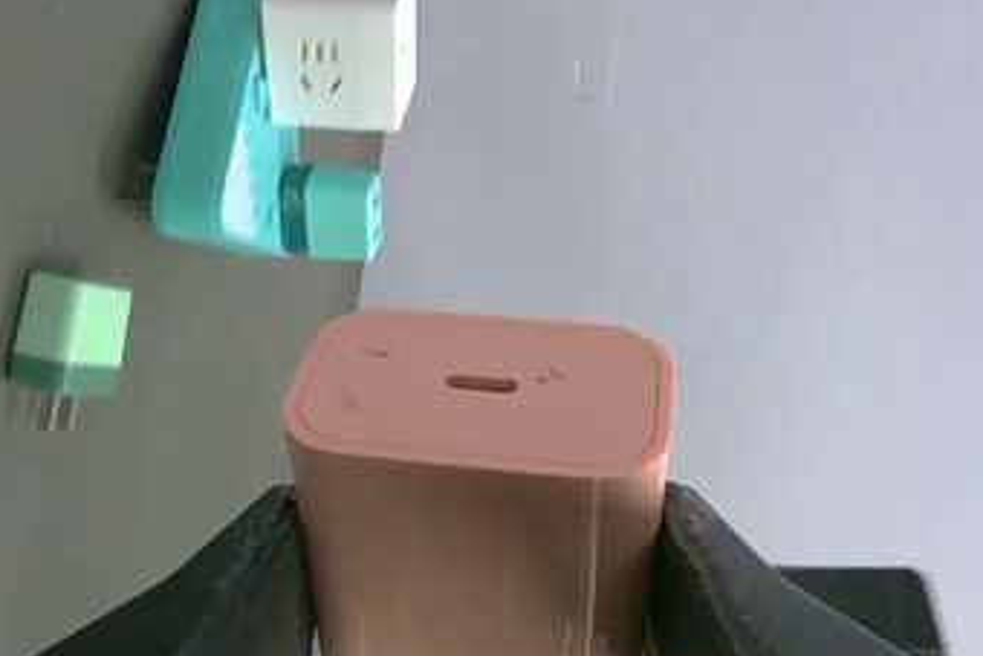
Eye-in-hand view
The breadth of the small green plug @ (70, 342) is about 42 millimeters.
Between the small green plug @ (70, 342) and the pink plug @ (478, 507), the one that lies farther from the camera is the small green plug.
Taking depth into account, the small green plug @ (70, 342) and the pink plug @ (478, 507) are 345 millimeters apart.
